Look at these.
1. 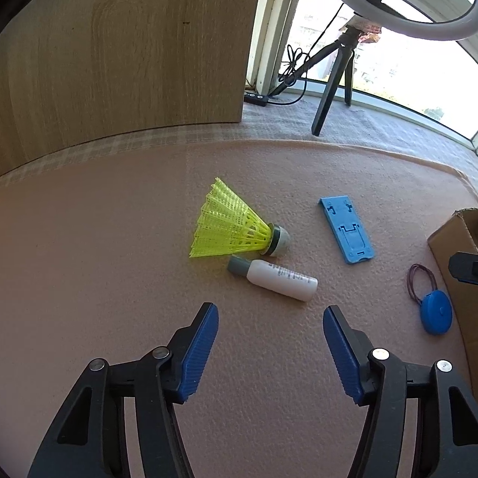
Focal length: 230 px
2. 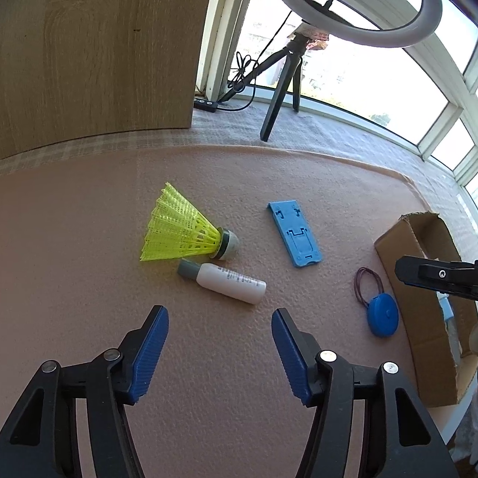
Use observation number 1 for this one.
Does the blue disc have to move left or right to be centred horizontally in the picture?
left
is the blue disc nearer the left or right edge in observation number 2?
right
